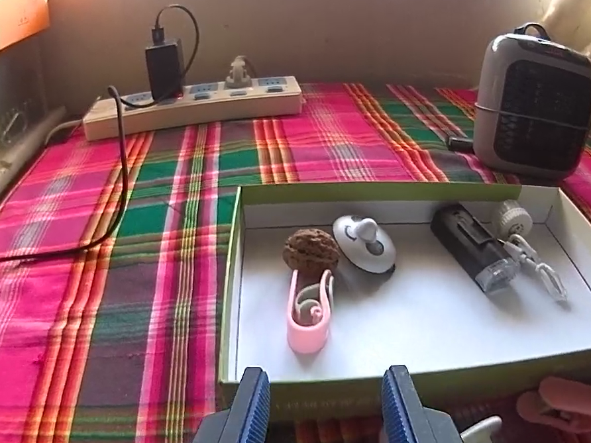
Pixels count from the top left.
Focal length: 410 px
- grip width for the brown wrinkled walnut @ (311, 249) (inches): 1.2
- the beige power strip @ (270, 97) observed depth (inches): 16.4
